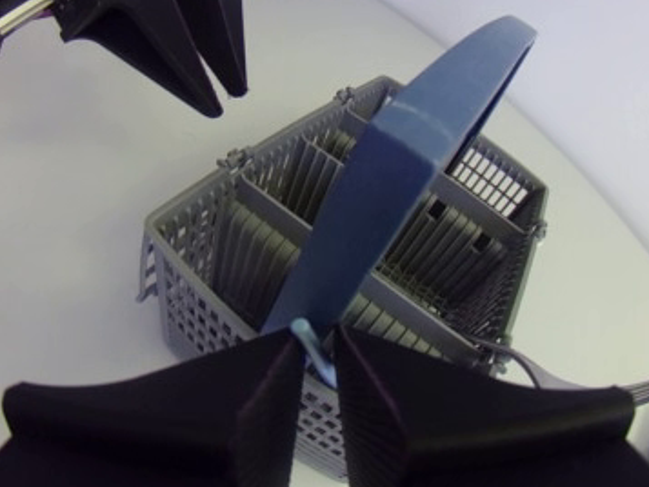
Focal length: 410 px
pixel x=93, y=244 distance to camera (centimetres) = 26.6
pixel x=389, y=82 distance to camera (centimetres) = 29.2
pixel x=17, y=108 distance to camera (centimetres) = 31.9
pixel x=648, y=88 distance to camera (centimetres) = 45.2
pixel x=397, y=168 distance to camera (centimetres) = 7.8
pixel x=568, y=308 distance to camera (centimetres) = 37.4
